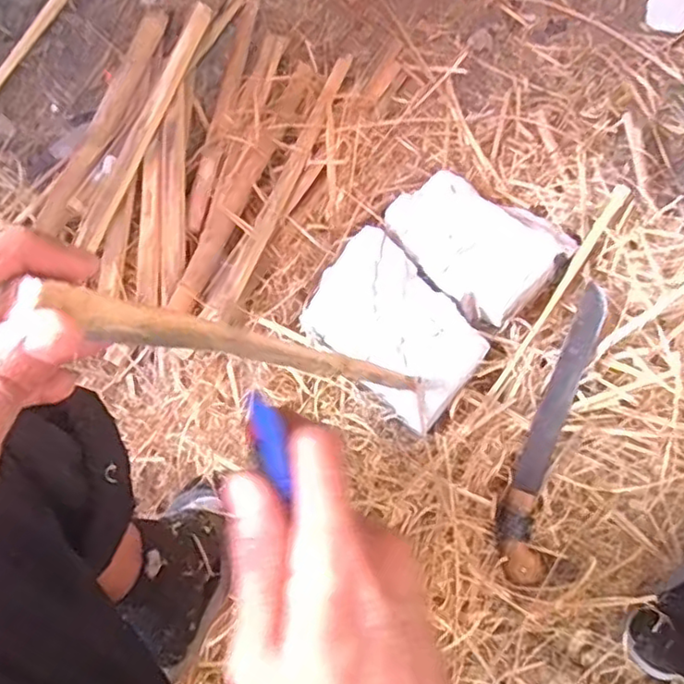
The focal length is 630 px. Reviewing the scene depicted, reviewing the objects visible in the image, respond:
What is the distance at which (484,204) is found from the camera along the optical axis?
0.748 meters

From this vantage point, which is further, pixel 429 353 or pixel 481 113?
pixel 481 113

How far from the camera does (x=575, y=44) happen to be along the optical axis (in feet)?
3.048

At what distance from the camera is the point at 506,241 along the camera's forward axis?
2.314 feet

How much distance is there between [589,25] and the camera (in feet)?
3.086

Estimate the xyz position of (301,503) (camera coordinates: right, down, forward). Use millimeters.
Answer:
(-14, 56, 217)

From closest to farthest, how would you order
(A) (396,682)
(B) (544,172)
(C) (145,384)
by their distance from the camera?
(A) (396,682), (C) (145,384), (B) (544,172)

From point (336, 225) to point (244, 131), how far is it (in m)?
0.186

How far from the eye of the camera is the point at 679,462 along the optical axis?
0.681m

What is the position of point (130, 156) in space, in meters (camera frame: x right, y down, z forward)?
(-0.274, -0.240, 0.817)

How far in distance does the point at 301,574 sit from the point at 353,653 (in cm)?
2.9

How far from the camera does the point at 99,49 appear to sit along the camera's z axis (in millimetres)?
923

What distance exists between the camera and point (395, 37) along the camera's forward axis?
937 millimetres

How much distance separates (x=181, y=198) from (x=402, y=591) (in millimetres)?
681

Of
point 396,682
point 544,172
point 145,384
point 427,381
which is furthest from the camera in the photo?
point 544,172

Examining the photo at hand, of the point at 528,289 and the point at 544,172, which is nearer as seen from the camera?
the point at 528,289

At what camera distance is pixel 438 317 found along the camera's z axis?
693 millimetres

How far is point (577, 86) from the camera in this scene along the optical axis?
35.25 inches

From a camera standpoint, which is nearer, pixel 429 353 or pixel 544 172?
pixel 429 353

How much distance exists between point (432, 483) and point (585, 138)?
1.721ft

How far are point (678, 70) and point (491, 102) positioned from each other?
0.281m

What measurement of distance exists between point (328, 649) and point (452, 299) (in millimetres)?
550

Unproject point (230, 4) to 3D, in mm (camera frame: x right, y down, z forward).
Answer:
(-165, -502, 935)
